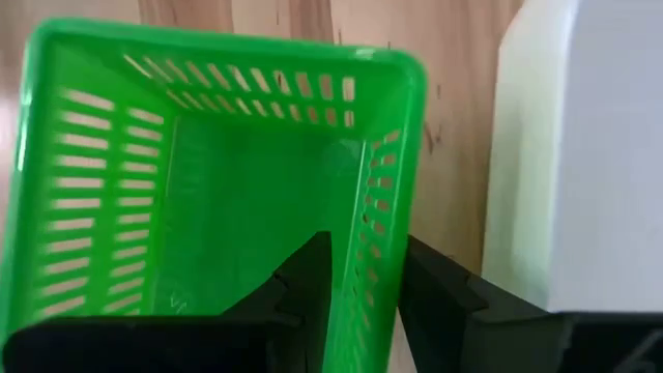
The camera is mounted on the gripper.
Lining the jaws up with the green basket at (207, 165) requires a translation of 6.8 cm left and 1.4 cm up.
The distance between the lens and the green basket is 15.3 cm.
